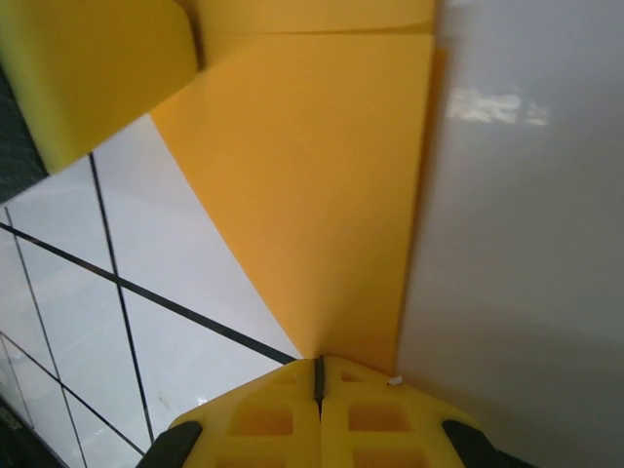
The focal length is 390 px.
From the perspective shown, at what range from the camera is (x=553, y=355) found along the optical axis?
6.3 cm

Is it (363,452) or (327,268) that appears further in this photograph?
(327,268)

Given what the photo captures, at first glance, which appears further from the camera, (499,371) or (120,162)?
(120,162)

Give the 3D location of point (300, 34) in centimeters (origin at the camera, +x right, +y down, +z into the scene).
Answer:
(-0.2, -3.7, 6.9)

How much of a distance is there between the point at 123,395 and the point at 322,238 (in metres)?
0.153

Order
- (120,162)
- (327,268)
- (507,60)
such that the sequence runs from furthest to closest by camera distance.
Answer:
(120,162), (327,268), (507,60)

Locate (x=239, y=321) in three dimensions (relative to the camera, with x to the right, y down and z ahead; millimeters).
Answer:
(-21, 24, 109)

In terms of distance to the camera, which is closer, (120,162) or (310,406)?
(310,406)

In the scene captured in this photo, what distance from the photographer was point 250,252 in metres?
0.097

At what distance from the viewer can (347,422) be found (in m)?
0.065

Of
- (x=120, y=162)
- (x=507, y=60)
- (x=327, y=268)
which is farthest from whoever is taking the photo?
(x=120, y=162)

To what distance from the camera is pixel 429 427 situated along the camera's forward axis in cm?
6.1

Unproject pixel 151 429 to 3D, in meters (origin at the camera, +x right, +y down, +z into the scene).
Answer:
(-0.073, 0.087, 0.174)

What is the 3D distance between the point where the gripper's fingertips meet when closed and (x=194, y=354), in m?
0.056

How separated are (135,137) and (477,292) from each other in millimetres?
99

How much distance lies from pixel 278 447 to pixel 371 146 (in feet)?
0.169

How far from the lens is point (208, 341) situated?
123 mm

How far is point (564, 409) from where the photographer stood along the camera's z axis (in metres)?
0.064

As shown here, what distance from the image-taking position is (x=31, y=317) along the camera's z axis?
0.229m

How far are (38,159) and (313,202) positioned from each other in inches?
1.90

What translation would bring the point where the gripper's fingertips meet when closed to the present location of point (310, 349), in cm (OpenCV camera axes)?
(-0.2, -0.7, 0.2)

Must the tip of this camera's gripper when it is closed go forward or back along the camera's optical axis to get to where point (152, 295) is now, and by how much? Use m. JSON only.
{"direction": "forward", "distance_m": 0.041}

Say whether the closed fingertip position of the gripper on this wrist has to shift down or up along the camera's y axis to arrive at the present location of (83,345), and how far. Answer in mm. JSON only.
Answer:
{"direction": "down", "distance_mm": 19}

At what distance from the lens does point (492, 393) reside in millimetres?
71

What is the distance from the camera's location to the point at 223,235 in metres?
0.101

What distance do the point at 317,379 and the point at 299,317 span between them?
19 mm

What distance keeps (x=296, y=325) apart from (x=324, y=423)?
3.4 centimetres
